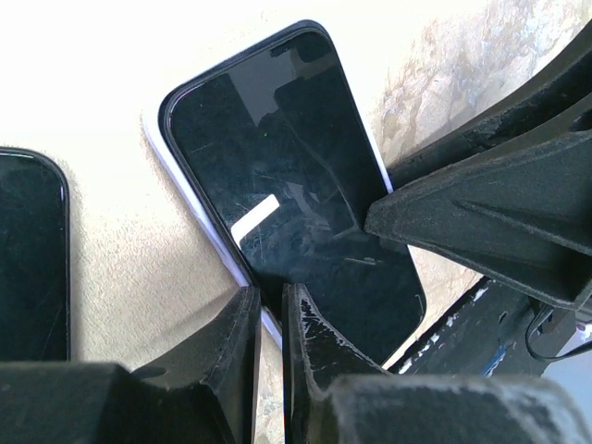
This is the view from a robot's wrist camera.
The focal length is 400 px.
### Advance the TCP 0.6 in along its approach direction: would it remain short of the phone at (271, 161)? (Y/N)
Y.

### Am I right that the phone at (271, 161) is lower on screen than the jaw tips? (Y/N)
N.

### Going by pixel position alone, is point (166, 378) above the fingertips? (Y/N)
N.

